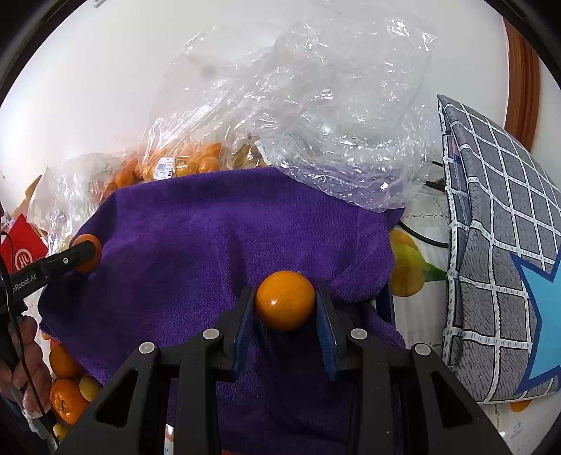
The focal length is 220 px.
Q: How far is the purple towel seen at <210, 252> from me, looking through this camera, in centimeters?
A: 17.5
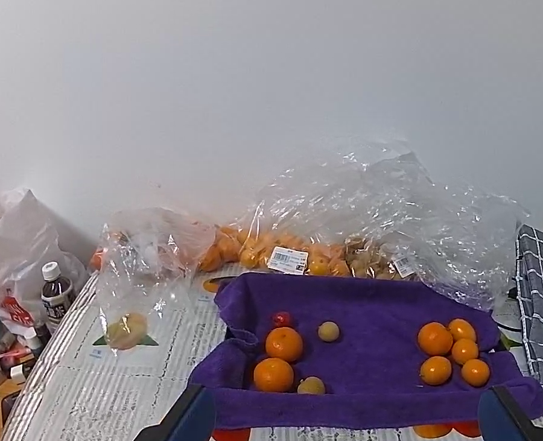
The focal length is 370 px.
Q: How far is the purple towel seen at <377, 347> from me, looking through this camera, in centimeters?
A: 41.4
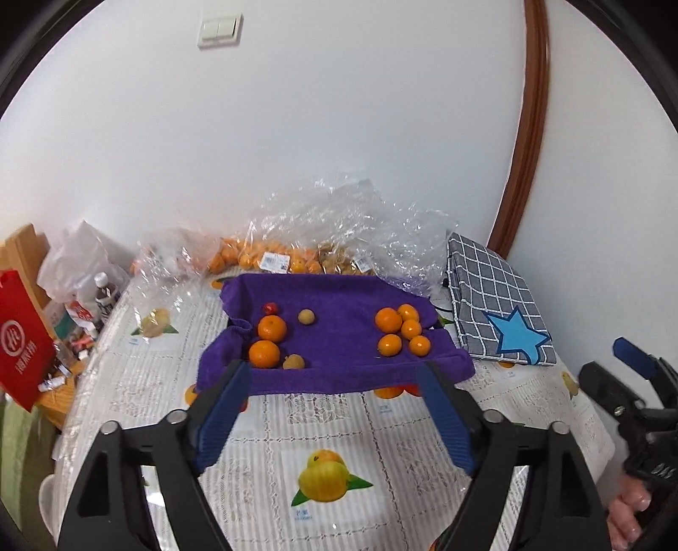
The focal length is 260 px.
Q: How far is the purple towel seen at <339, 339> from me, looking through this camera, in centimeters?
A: 39.3
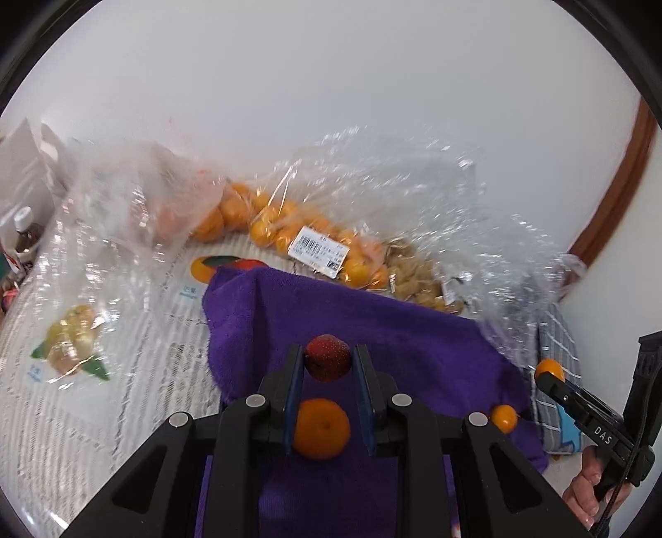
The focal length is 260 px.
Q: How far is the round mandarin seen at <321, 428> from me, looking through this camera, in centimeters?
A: 13.8
